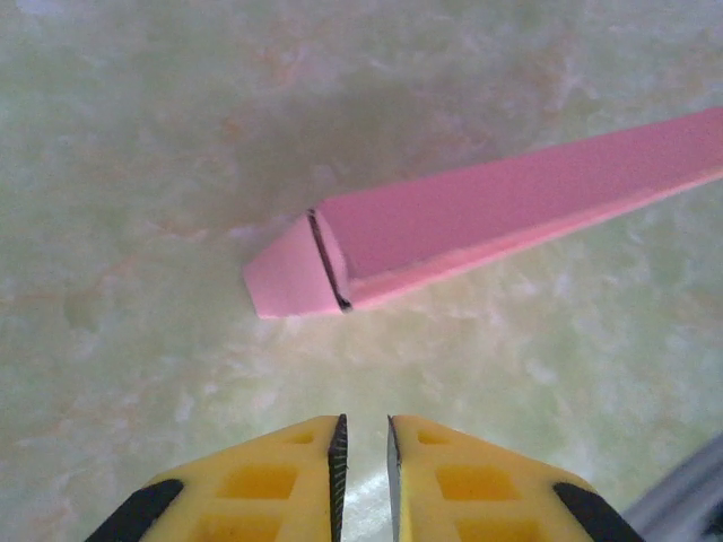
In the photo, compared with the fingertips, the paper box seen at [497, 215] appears higher.
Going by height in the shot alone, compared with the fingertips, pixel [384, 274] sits higher.
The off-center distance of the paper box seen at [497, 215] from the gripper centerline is 3.7 cm to the right.
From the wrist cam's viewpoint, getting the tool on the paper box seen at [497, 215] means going up.
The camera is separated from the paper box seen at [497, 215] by 12.8 cm.
